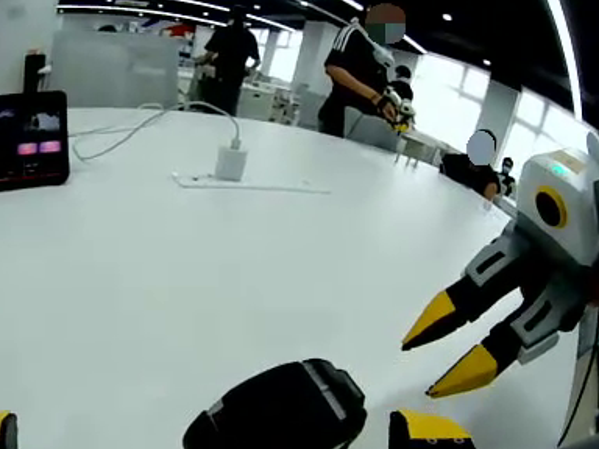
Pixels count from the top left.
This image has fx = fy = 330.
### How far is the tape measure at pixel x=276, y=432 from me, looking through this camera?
roughly 0.105 metres

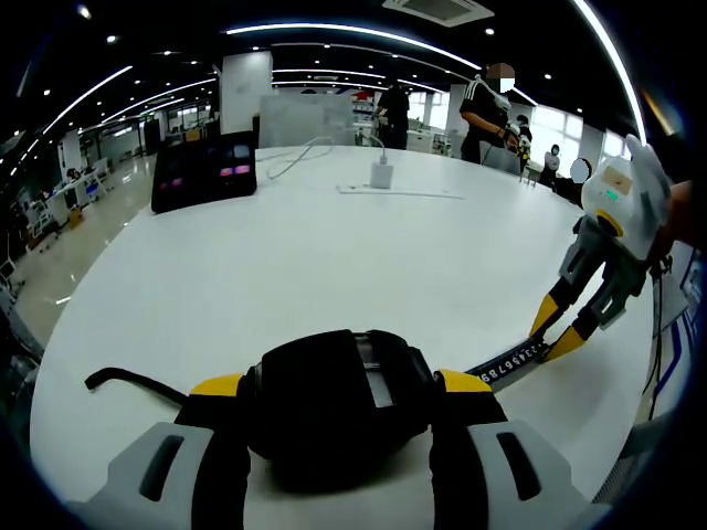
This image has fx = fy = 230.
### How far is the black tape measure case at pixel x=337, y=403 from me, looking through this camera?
roughly 0.067 metres

